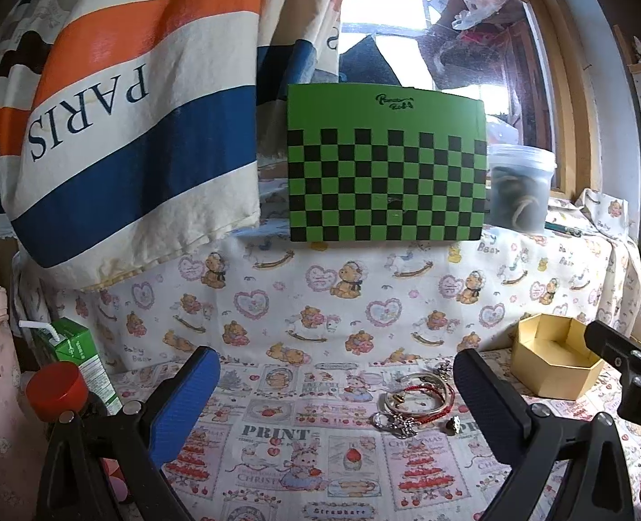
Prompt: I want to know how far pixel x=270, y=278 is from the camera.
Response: 26.0 cm

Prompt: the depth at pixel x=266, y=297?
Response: 26.5 cm

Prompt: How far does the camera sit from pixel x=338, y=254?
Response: 25.1 cm

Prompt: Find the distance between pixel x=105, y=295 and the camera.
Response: 26.6 cm

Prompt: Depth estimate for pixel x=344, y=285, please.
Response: 26.0 cm

